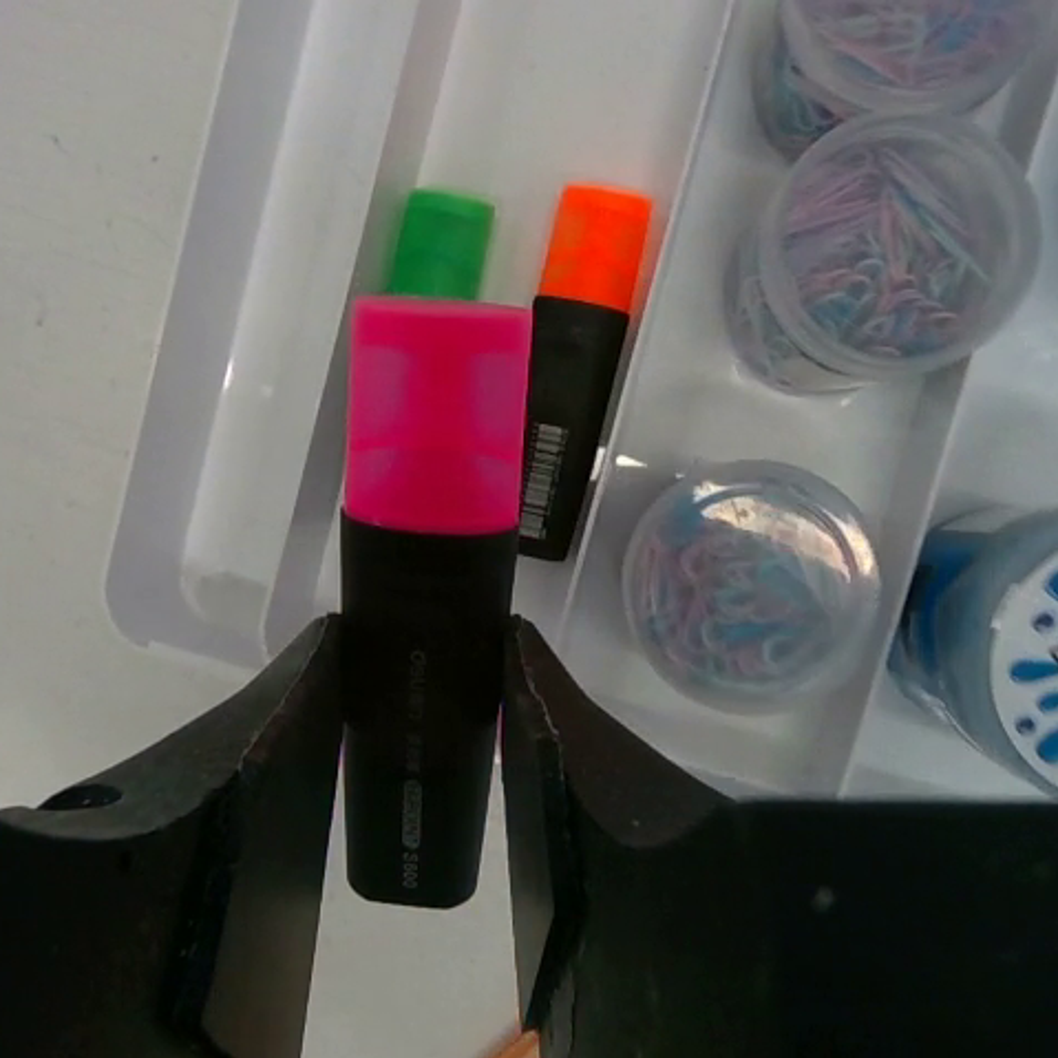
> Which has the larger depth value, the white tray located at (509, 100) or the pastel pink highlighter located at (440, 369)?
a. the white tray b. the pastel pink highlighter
a.
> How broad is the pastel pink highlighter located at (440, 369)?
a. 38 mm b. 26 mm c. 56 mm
b.
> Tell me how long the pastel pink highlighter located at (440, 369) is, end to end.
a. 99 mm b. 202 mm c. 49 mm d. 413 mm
a.
